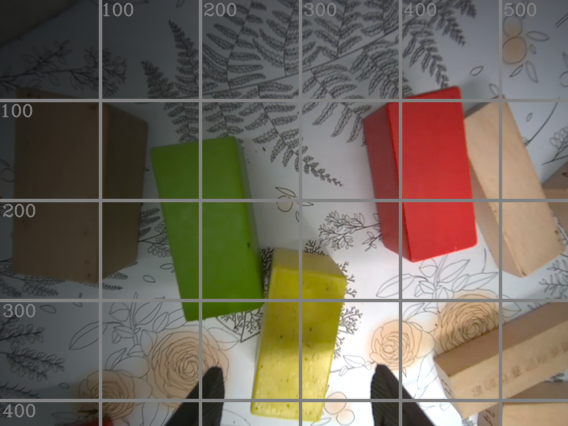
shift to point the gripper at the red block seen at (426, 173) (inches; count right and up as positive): (2.0, 2.3)
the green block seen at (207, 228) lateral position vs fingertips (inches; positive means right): -1.2
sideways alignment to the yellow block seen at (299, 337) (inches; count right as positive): 0.1
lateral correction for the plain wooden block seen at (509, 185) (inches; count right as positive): 3.8
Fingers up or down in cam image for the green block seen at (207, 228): up
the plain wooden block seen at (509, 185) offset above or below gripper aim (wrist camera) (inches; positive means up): 1.9
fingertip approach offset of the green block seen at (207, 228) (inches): 1.0
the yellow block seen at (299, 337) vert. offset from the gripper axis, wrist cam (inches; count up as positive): 0.1
